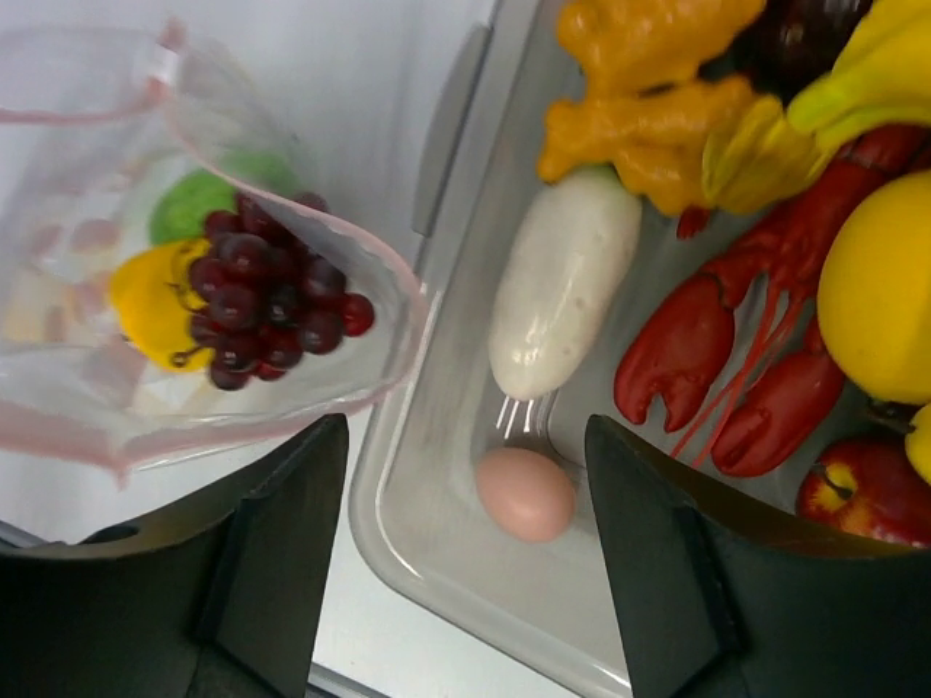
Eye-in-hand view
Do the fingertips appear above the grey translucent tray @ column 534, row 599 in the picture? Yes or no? Yes
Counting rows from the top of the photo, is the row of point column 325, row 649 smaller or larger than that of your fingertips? Larger
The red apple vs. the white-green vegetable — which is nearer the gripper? white-green vegetable
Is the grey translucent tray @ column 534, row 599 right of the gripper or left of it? right
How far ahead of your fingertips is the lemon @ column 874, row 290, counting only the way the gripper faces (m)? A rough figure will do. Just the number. 0.06
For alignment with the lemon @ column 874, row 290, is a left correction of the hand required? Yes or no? No
